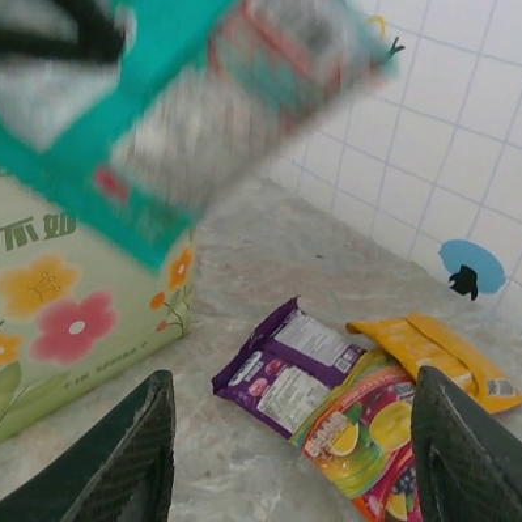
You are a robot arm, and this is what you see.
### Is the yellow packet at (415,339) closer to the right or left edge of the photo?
right

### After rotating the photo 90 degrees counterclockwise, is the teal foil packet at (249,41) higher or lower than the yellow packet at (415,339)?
lower

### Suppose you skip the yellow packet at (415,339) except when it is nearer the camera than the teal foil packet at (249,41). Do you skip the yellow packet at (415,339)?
yes

